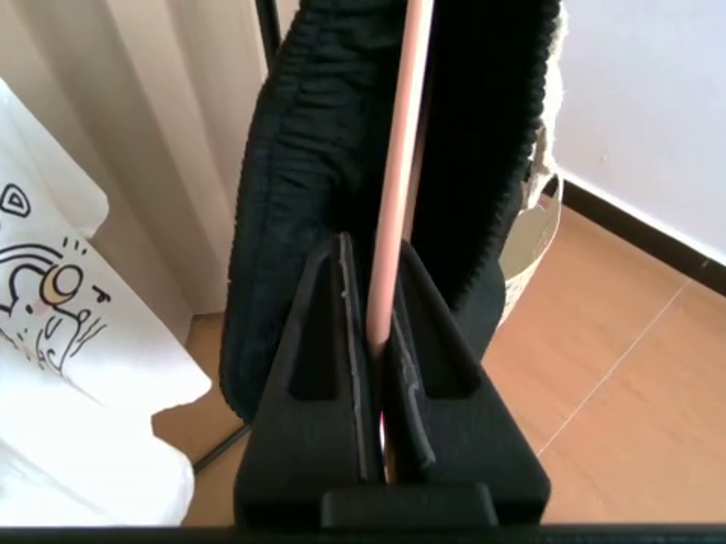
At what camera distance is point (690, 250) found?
139.3cm

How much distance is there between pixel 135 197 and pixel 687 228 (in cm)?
136.9

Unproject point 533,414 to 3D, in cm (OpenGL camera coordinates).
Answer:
(39.3, -33.2, -119.0)

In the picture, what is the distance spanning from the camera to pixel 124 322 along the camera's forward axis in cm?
60.3

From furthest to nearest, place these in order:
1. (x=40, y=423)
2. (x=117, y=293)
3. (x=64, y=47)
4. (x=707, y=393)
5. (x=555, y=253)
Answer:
(x=555, y=253), (x=707, y=393), (x=64, y=47), (x=117, y=293), (x=40, y=423)

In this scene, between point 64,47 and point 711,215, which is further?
point 711,215

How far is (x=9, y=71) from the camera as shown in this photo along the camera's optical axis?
647 mm

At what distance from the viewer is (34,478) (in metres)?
0.458

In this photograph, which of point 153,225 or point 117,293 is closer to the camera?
point 117,293

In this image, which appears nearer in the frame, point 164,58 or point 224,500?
point 164,58

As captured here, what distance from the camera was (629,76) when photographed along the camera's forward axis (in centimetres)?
124.9

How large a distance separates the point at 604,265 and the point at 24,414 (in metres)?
1.447

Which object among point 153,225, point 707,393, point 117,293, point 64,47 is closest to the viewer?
point 117,293

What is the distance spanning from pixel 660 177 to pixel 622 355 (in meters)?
0.473

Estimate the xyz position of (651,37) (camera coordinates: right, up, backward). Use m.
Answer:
(0.649, 0.534, -1.169)

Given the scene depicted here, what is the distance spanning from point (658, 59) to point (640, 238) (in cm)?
49.8

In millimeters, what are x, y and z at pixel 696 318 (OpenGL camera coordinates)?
(868, -120, -1361)

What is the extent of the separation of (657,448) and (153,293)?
1178mm

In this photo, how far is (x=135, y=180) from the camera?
0.908 m

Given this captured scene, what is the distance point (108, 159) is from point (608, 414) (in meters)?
1.204

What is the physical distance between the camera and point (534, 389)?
4.042ft

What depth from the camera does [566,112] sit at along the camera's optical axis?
141.5 centimetres

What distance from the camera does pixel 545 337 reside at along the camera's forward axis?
132.3cm
